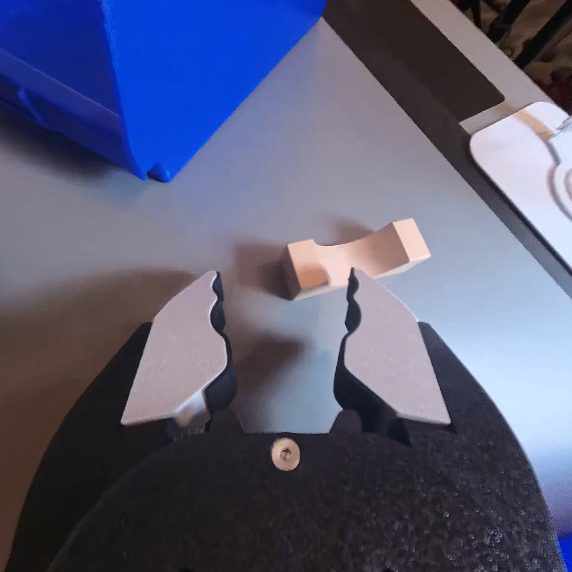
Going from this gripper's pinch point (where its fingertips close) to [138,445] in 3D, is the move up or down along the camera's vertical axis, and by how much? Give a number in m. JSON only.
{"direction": "down", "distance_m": 0.045}

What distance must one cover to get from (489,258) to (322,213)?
146 mm

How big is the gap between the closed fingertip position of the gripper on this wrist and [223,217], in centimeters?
6.6

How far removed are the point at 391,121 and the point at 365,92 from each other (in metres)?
0.041

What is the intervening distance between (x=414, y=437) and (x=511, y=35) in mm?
3011

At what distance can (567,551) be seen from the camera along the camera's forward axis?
0.135 meters

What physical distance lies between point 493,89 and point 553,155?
3.95 inches

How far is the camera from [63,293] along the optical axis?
0.140m

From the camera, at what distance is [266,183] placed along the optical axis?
0.186 m

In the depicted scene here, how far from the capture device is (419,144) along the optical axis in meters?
0.226

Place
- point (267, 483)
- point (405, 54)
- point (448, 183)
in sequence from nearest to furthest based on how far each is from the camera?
1. point (267, 483)
2. point (448, 183)
3. point (405, 54)

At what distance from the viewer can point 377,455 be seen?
4.9 cm

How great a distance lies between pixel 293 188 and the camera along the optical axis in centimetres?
18.9

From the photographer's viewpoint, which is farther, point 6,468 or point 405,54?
point 405,54

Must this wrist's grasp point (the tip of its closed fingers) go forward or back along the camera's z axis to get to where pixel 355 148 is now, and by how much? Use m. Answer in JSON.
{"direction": "forward", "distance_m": 0.068}

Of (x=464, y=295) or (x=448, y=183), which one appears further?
(x=448, y=183)

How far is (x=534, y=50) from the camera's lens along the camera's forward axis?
3.802 ft

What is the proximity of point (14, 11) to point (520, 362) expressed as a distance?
474 millimetres

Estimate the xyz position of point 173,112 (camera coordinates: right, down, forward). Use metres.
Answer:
(-0.063, -0.096, 0.133)

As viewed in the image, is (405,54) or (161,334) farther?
(405,54)

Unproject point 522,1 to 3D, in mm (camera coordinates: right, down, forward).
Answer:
(1112, -1333, 1126)

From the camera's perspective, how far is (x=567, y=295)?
0.202 m

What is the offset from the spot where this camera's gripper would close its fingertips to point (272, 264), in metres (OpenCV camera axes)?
(-0.009, -0.007, 0.023)

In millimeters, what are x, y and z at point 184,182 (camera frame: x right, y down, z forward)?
(-74, -75, 175)

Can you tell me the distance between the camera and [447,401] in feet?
0.207

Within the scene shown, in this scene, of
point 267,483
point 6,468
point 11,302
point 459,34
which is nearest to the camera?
point 267,483

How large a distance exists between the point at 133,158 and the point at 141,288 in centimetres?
7.3
